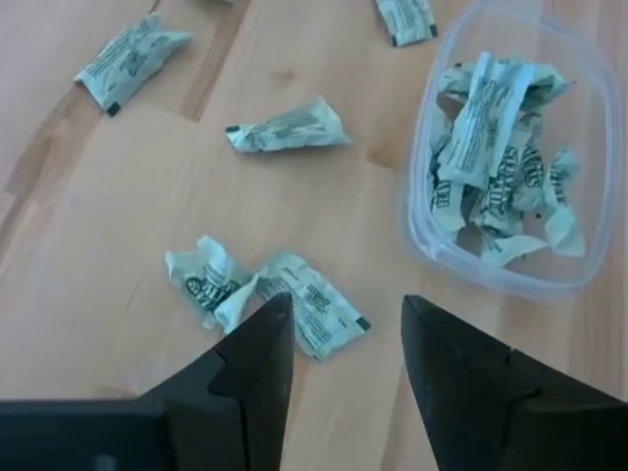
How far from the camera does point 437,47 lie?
258 millimetres

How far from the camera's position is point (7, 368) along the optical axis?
0.546 feet

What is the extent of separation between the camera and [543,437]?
0.052 metres

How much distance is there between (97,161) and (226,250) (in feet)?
0.239

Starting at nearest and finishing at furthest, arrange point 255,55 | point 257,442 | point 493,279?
1. point 257,442
2. point 493,279
3. point 255,55

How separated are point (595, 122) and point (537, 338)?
14.9cm

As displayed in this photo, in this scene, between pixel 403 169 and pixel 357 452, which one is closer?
pixel 357 452

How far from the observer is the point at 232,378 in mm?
64

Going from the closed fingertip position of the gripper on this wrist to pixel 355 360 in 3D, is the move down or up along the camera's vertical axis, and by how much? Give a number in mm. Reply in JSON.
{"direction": "down", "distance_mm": 38}

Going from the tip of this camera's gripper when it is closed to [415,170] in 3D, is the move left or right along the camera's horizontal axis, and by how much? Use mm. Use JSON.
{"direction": "right", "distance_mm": 34}

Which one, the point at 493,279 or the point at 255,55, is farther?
the point at 255,55

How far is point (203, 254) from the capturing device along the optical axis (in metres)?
0.188

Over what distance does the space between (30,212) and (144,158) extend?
0.177 ft

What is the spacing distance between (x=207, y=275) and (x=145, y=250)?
0.033m

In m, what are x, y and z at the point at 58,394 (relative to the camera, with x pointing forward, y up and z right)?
(0.168, -0.064, -0.103)

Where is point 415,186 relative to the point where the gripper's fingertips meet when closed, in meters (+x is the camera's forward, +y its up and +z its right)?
(0.071, 0.041, 0.034)

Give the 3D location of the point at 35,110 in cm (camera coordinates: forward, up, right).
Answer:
(19.6, 5.8, -13.0)

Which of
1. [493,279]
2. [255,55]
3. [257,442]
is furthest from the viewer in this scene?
[255,55]

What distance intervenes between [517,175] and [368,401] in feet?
0.424

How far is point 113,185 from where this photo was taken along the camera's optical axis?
0.637 ft

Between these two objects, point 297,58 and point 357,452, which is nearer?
point 357,452

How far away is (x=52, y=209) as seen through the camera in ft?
0.609

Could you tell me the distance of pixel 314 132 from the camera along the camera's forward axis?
0.211 meters

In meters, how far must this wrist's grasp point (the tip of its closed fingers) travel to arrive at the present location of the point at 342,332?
0.081

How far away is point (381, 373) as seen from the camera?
0.198m

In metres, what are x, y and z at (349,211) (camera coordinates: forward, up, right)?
(0.216, 0.012, 0.018)

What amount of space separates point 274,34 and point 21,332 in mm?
191
